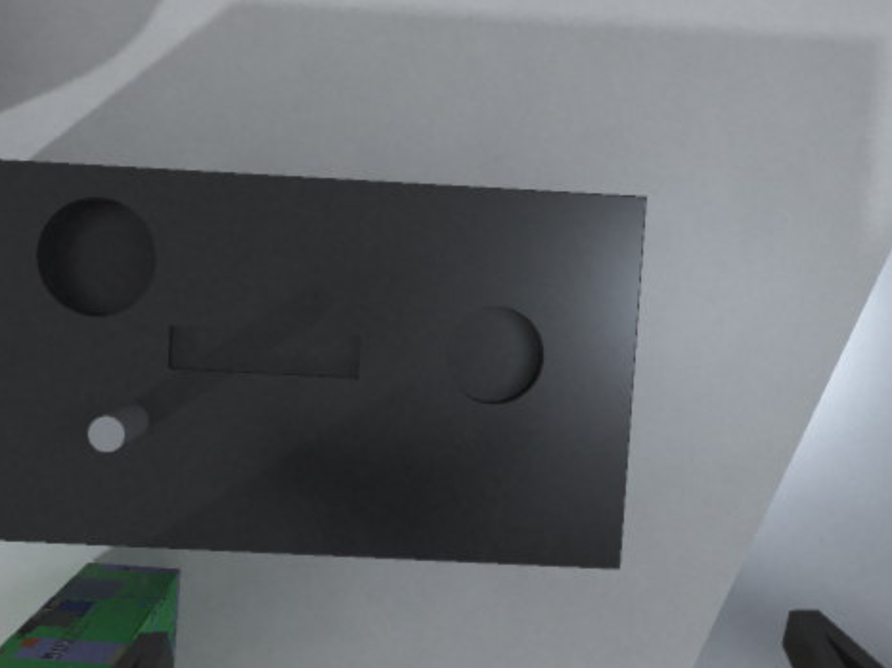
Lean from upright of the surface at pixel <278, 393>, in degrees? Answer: roughly 90°
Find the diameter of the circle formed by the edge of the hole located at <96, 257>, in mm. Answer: roughly 30 millimetres
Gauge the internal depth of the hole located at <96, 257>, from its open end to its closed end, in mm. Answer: roughly 15 millimetres
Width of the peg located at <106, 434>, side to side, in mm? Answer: roughly 8 millimetres
